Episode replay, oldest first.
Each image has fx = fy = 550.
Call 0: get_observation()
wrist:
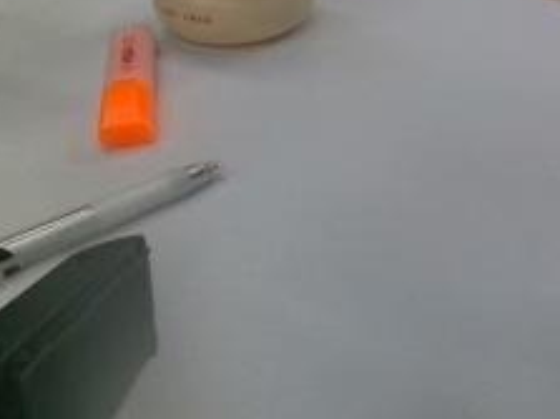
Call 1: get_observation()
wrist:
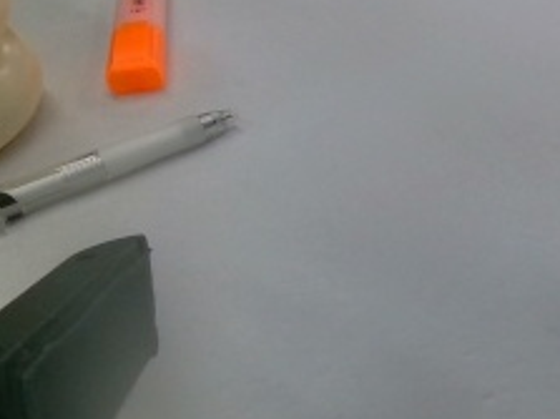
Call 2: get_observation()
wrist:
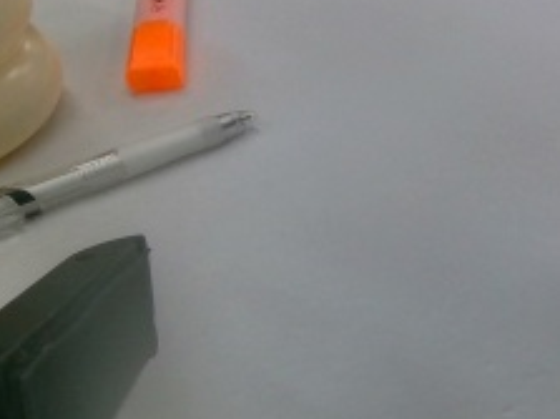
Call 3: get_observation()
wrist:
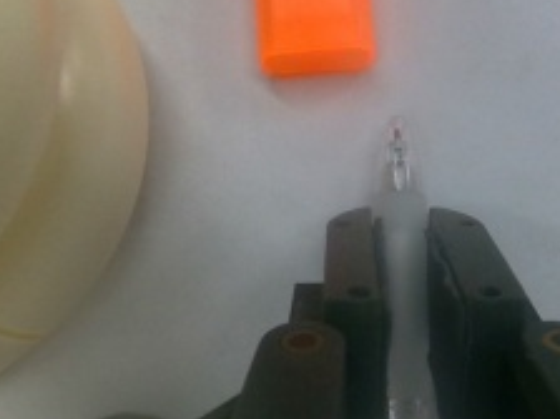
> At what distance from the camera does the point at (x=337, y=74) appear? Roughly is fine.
Estimated at 12 cm.
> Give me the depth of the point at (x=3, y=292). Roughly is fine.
The point at (x=3, y=292) sits about 9 cm away.
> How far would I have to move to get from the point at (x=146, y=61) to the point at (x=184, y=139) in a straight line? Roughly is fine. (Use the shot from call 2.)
I get 6 cm.
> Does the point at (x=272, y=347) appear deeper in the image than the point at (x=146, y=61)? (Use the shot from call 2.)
no
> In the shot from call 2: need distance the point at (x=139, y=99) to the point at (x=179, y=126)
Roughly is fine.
Somewhere around 4 cm.
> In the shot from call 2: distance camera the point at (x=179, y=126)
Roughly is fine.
Around 21 cm.
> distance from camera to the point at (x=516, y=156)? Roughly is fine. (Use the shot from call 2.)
The camera is 20 cm from the point at (x=516, y=156).
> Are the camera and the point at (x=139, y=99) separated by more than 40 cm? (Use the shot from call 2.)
no
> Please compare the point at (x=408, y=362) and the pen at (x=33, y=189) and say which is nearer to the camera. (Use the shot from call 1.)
Looks like the point at (x=408, y=362).
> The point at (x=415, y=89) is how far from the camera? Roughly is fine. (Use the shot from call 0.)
Looks like 28 cm.
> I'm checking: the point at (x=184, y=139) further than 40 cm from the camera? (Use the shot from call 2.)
no
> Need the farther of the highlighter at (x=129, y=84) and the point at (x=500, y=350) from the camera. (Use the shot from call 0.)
The highlighter at (x=129, y=84) lies farther out.
